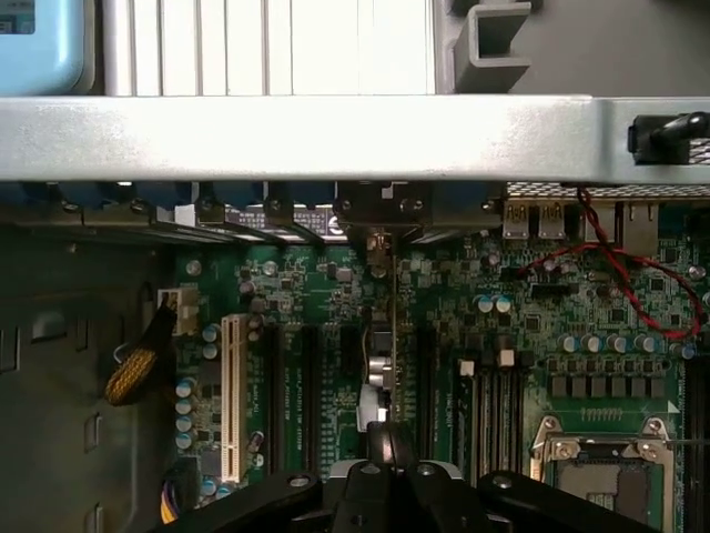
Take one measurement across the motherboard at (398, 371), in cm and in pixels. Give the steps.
Real size ≈ 27.7 cm
Edges: (177, 358), (687, 388)
Size in the image = sqrt((687 - 177)^2 + (388 - 358)^2) = 511 px
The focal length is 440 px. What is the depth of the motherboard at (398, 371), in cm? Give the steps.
Distance from the camera = focal length * real size / size in the image = 440 * 27.7 / 511 = 23.9 cm
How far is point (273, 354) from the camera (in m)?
0.233
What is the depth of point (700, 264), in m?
0.232
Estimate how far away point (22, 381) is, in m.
0.142
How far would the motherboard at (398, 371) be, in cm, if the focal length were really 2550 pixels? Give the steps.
Distance from the camera = focal length * real size / size in the image = 2550 * 27.7 / 511 = 138.2 cm
